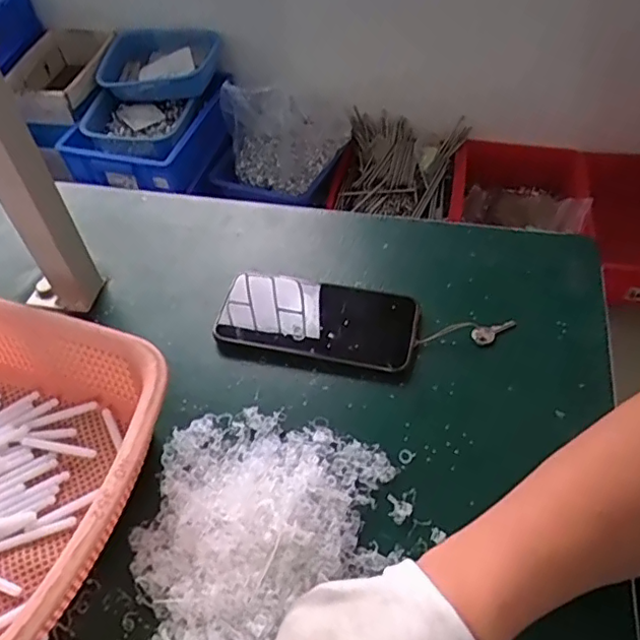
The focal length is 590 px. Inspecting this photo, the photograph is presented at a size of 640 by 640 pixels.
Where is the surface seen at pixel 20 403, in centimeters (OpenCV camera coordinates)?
(-22.9, 6.4, 45.2)

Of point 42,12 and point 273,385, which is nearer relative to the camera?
point 273,385

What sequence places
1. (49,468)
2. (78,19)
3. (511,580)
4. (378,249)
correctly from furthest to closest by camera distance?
(78,19) → (378,249) → (49,468) → (511,580)

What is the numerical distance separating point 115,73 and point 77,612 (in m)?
1.316

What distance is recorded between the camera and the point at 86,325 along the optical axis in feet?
1.339

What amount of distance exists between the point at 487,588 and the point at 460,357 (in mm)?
216

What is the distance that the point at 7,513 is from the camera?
400 mm

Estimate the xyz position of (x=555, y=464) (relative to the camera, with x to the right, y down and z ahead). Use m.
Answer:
(0.140, 0.086, 0.353)

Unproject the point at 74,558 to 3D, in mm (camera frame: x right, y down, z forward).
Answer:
(-131, 128, 316)

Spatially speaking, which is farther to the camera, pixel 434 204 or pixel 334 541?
pixel 434 204

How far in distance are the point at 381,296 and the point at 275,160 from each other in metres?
0.977

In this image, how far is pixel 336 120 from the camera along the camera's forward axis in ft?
4.401

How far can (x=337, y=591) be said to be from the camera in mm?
293

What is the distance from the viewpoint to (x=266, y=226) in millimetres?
559

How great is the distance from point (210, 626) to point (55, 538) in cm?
12.6

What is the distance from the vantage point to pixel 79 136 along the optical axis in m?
1.316

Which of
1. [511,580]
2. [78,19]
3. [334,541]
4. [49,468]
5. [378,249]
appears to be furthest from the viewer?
[78,19]

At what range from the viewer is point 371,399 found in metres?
0.446

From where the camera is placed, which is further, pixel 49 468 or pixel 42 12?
pixel 42 12

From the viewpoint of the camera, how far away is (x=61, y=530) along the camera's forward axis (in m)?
0.389

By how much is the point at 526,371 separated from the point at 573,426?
0.171 feet

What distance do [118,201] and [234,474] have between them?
0.316m

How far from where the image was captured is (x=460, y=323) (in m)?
0.478
